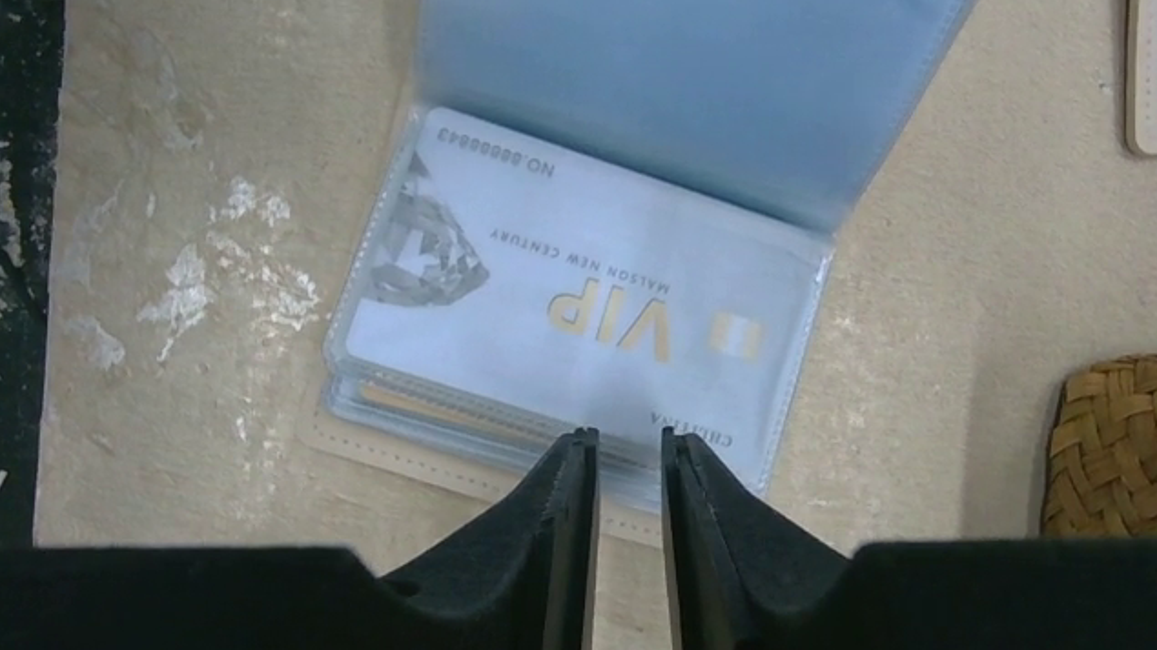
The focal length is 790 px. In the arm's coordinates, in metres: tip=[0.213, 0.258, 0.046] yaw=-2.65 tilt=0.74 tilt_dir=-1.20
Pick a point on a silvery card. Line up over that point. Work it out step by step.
Silvery card: at (576, 295)
Going straight down, the gripper lands at: (618, 458)
Error right in the image ≈ -0.008 m
Error up in the image ≈ 0.034 m
Image right, in the arm's axes = (cos(yaw), sin(yaw)) = (cos(-2.65), sin(-2.65)) = (-0.882, -0.472)
Image up, in the arm's axes = (-sin(yaw), cos(yaw)) = (0.472, -0.882)
Move = error right · image right + error up · image up = -0.008 · (-0.882, -0.472) + 0.034 · (0.472, -0.882) = (0.023, -0.026) m
Goal = tip + move = (0.213, 0.258) + (0.023, -0.026) = (0.236, 0.232) m
Length of the move = √(0.023² + (-0.026)²) = 0.035 m
Already lined up (within 0.02 m)? 0.035 ≥ 0.02, so no
